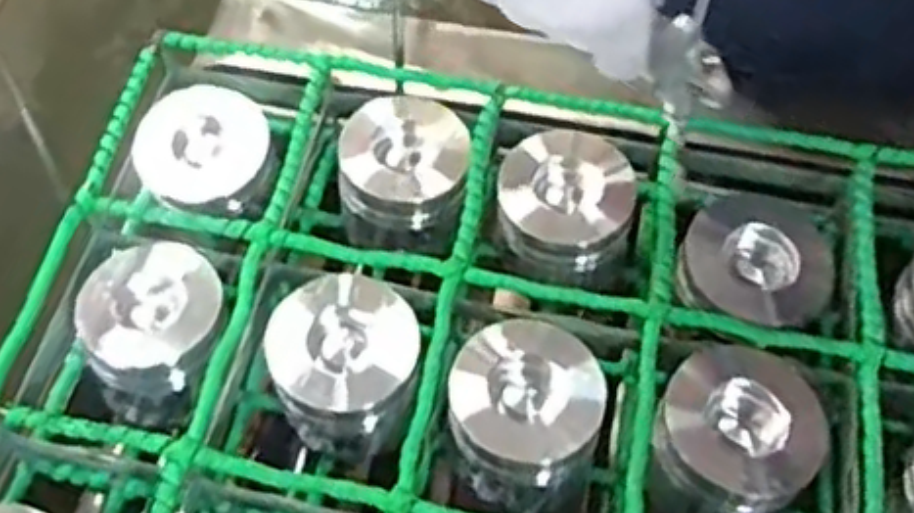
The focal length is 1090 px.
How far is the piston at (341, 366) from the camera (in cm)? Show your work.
Edge pixels: (345, 272), (345, 461)
Physical size ≈ 12.2 cm
Size in the image = 461 - 272 = 189 px
Distance from the camera = focal length × physical size / size in the image = 1090 × 12.2 / 189 = 70.4 cm
